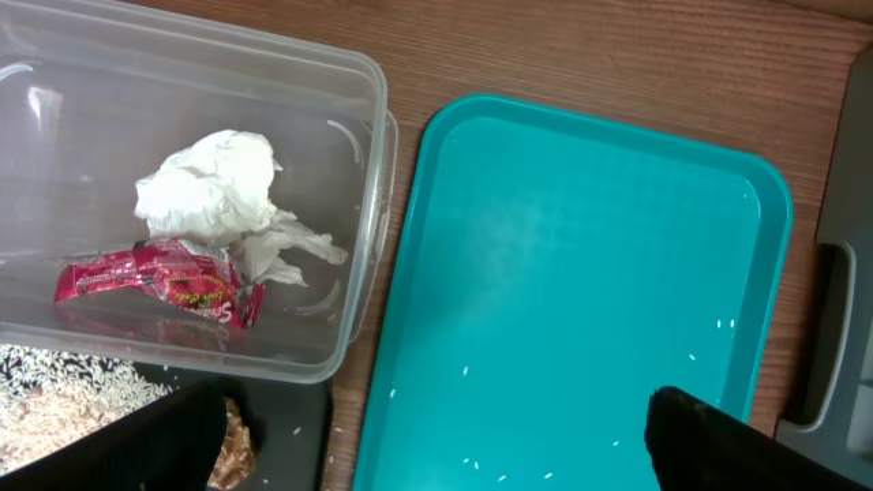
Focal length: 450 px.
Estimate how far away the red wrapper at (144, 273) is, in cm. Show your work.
Physical size ≈ 12.1 cm
Opposite edges: (77, 264), (262, 291)
Size in pixels = √((262 - 77)² + (291 - 264)²) = 187 px
Depth = focal length · physical size / size in pixels = 450 · 12.1 / 187 = 29.1 cm
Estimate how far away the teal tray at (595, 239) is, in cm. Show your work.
Physical size ≈ 30.4 cm
Opposite edges: (391, 285), (758, 364)
Size in pixels = √((758 - 391)² + (364 - 285)²) = 375 px
Depth = focal length · physical size / size in pixels = 450 · 30.4 / 375 = 36.5 cm
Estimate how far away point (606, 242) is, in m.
0.358
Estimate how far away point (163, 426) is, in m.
0.074
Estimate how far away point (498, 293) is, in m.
0.353
